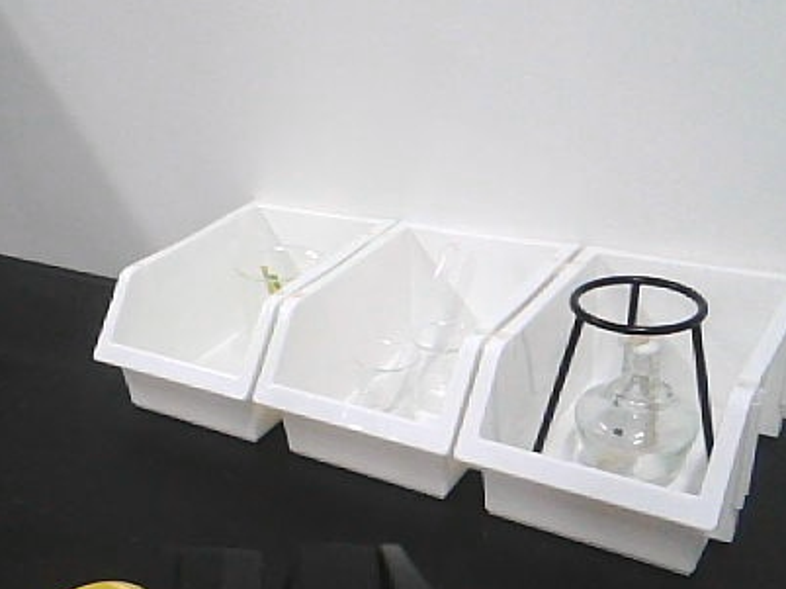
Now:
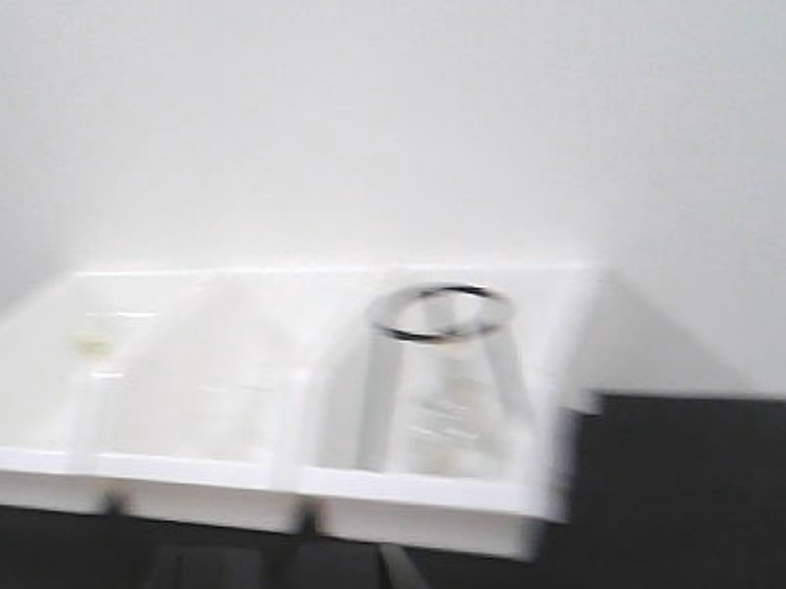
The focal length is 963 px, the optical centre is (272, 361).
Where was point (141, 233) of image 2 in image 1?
[332, 176]
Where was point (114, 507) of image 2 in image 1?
[272, 438]
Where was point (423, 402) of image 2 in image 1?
[596, 391]
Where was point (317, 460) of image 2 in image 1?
[482, 432]
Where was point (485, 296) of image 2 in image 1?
[679, 293]
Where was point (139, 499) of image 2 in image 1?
[298, 436]
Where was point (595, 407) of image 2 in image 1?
[773, 429]
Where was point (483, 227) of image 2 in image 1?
[689, 223]
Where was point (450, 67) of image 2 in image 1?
[688, 53]
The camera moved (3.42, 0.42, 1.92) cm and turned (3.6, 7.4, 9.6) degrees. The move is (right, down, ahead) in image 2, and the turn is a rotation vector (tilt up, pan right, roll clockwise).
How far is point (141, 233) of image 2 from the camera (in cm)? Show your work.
In image 1: (332, 176)
Lens distortion: small
Without the rotation = (332, 176) rotated by (-3.6, -7.4, -9.6) degrees = (182, 241)
Shift in x = 182 - 141 = 41 px
Pixels from centre = 182 - 272 = -90 px
Depth = (focal length * move right - pixels from centre * move ahead) / shift = (963 * 3.42 - (-90) * 1.92) / 41 = (3293.46 - (-172.8)) / 41 = 3466.26 / 41 = 84.5 cm
